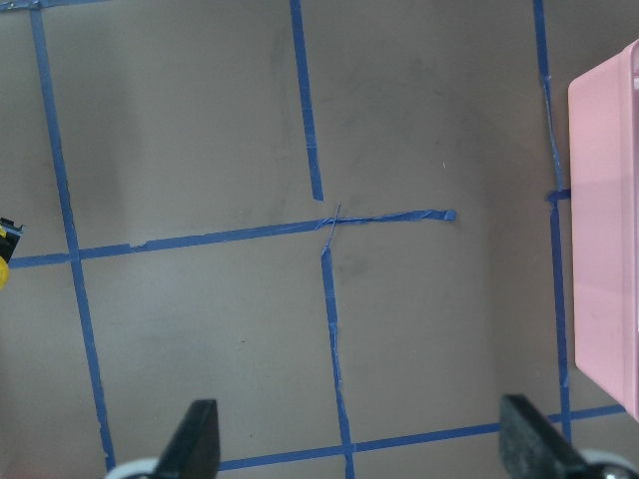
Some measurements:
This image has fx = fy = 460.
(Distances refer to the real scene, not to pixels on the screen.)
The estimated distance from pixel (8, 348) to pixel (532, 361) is 20.8 inches.
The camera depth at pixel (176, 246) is 17.8 inches.
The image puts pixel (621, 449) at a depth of 19.3 inches.
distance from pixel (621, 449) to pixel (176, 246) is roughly 20.2 inches
